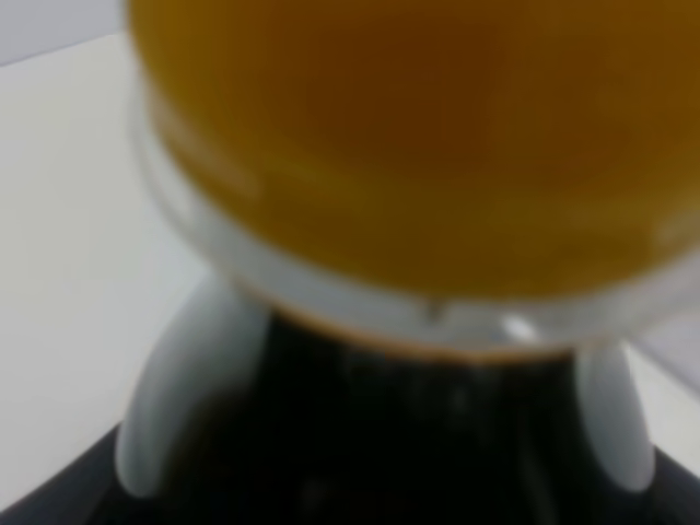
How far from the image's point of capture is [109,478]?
10.6 cm

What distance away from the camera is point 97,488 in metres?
0.101

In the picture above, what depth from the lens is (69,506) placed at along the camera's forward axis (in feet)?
0.299
